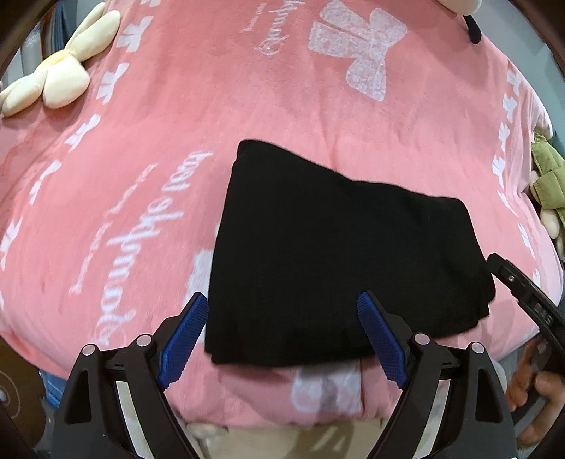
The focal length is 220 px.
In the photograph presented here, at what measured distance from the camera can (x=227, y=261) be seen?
0.566 ft

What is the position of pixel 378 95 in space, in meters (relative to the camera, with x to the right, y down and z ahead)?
(0.218, -0.326, 0.393)

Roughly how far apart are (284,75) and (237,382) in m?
0.511

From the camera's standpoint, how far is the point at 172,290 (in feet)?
0.584

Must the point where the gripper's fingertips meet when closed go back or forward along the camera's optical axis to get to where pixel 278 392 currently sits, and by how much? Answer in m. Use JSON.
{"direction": "forward", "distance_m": 0.029}

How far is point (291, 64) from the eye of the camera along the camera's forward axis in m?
0.357

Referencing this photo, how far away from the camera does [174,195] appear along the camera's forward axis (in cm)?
23.6

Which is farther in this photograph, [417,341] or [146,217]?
[146,217]

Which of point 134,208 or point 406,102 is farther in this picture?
point 406,102

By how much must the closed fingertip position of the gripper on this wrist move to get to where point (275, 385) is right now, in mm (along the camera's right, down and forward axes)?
(-7, 96, 30)

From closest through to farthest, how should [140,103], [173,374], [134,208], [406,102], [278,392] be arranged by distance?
[173,374] < [278,392] < [134,208] < [140,103] < [406,102]

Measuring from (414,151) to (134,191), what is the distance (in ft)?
1.694

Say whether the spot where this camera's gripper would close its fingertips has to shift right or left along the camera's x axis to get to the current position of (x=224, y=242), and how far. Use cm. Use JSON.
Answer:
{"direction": "left", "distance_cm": 5.0}

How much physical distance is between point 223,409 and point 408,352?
0.609 feet

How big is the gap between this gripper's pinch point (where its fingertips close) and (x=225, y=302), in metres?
0.053

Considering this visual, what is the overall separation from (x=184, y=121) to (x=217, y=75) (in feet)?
0.436

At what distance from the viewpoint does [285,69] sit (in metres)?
0.361

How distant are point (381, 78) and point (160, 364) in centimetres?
58.7

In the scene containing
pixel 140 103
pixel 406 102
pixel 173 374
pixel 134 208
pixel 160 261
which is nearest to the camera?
pixel 173 374

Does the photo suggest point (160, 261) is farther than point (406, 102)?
No

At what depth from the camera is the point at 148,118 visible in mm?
329

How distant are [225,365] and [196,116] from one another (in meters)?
0.396

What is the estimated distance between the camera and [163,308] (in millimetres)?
168

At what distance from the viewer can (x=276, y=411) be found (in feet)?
0.510

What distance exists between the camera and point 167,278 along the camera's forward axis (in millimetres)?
182

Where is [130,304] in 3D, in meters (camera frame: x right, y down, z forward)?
(-0.145, 0.064, 0.163)

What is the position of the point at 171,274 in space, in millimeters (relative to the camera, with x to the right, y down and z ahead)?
(-106, 35, 185)
